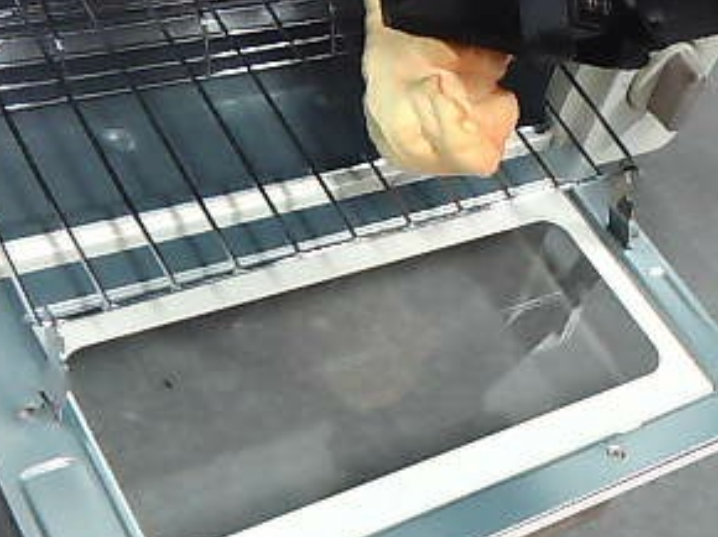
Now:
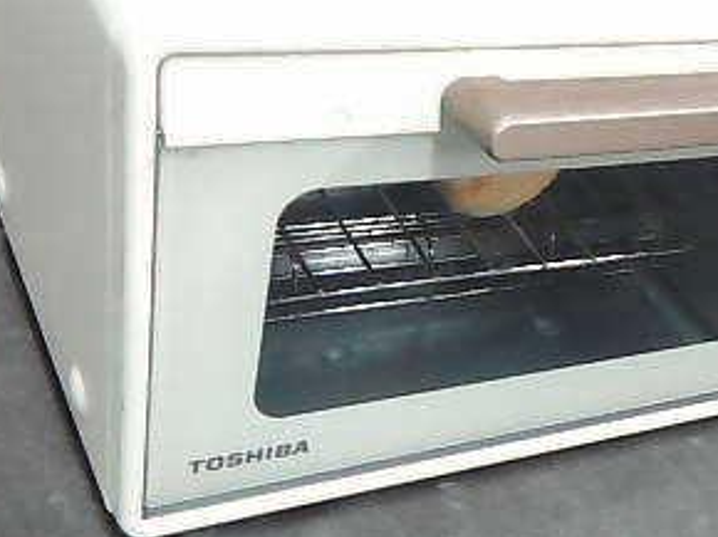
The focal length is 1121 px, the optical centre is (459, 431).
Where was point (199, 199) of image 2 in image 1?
out of view
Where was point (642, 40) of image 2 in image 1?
out of view
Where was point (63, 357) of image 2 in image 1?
out of view
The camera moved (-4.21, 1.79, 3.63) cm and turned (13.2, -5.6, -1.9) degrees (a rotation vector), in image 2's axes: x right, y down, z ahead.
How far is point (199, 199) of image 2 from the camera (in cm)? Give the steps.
Same point in image 1: out of view, so can't triangulate
Estimated depth ≈ 28.7 cm
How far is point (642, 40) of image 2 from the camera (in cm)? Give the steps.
Same point in image 1: out of view, so can't triangulate
Estimated depth ≈ 31.4 cm
